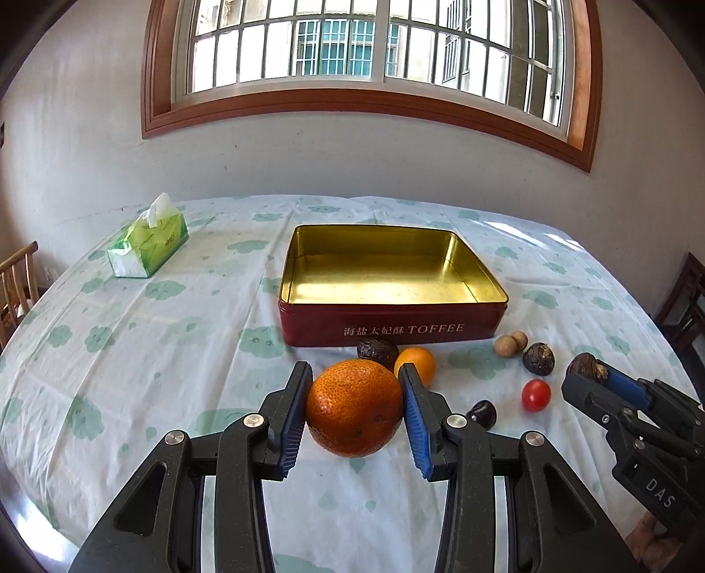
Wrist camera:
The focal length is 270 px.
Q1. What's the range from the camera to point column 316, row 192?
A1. The depth is 0.735 metres.

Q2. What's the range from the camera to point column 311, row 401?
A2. The depth is 0.095 metres.

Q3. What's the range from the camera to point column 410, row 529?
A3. The depth is 0.127 metres.

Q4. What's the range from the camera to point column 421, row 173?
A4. The depth is 0.691 metres.

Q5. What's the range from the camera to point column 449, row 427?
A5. The depth is 0.075 metres.

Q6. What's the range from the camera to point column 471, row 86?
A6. The depth is 0.675 metres.

